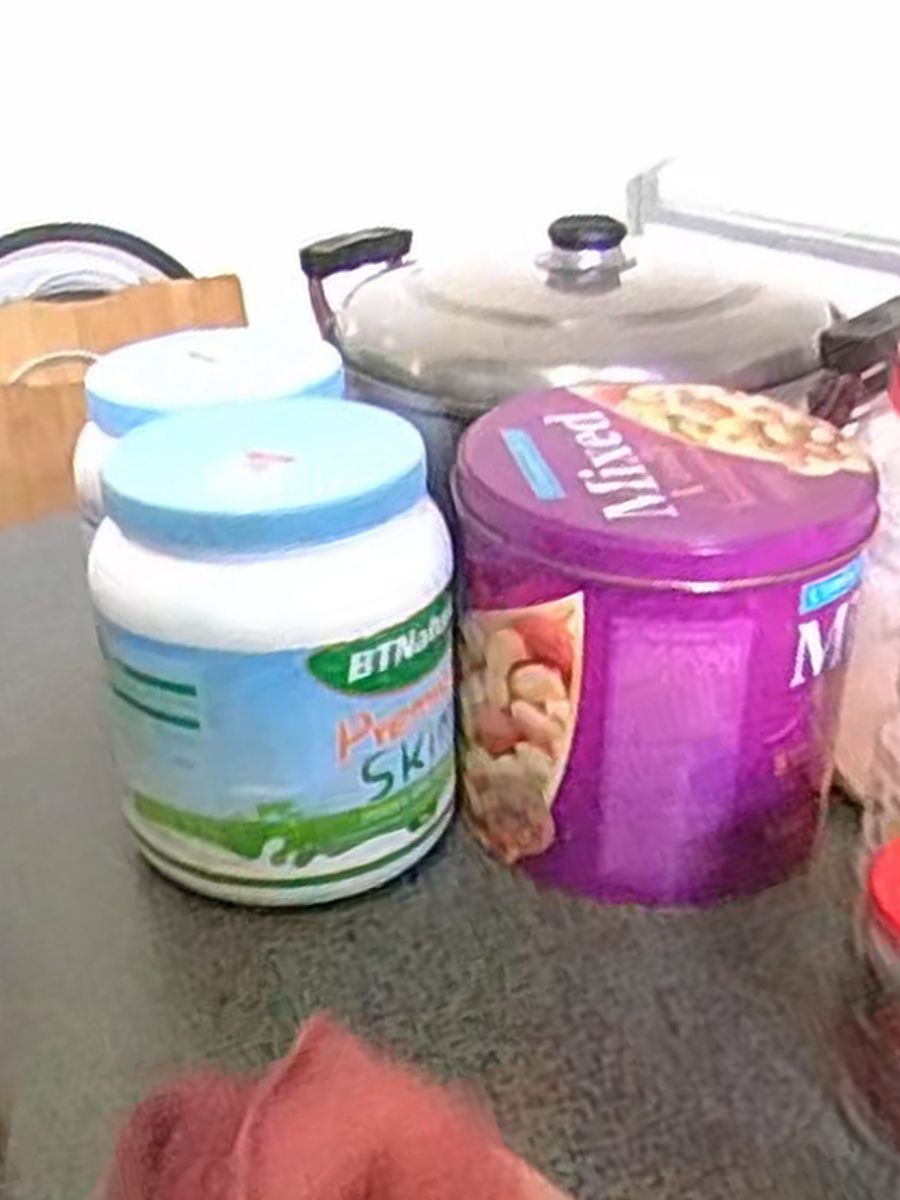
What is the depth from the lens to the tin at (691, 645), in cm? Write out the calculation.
Edge pixels: (664, 384), (664, 905)
Physical size parallel to the image plane: about 20.8 cm
Size in the image = 905 - 384 = 521 px
Focal length: about 1340 px
Depth = focal length * physical size / size in the image = 1340 * 20.8 / 521 = 53.5 cm
